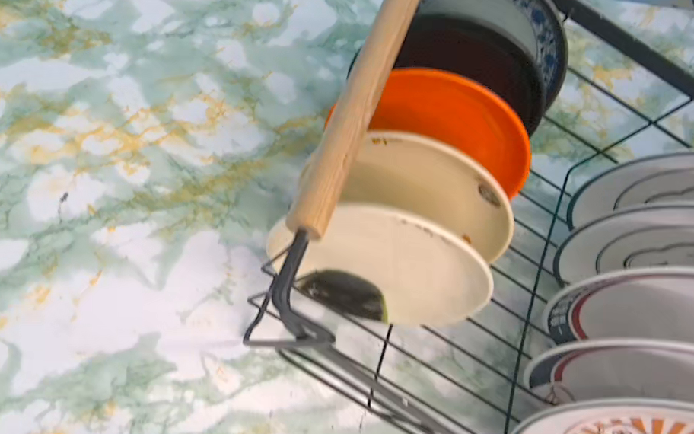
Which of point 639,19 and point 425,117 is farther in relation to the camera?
point 639,19

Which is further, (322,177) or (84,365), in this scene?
(84,365)

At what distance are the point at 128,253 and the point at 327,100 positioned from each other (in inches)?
9.07

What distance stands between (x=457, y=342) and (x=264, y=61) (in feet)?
0.96

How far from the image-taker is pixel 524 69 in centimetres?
40.4

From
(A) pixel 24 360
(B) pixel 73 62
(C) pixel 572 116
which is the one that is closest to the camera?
(A) pixel 24 360

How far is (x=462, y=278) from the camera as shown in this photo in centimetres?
34.3

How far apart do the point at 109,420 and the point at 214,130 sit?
0.764ft

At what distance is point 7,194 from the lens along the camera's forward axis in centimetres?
34.3

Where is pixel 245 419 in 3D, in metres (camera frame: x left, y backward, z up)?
(0.078, -0.379, -0.141)

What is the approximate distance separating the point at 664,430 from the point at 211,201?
1.119 ft

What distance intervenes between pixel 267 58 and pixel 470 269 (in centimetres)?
26.6

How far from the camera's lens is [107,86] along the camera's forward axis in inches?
15.75

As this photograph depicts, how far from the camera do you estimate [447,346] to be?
1.545ft

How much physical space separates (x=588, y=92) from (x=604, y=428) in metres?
0.37

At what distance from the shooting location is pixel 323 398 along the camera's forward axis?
0.41 metres

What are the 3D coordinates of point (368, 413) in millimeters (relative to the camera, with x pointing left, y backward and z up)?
(-13, -423, -146)

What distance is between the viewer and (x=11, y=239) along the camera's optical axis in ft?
1.10

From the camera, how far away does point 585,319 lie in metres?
0.46

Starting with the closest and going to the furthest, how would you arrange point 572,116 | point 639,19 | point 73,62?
point 73,62 < point 572,116 < point 639,19

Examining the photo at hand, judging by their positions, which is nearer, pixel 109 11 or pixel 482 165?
pixel 482 165

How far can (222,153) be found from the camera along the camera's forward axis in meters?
0.43

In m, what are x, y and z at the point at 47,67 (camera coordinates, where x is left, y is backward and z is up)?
(0.249, -0.381, 0.118)
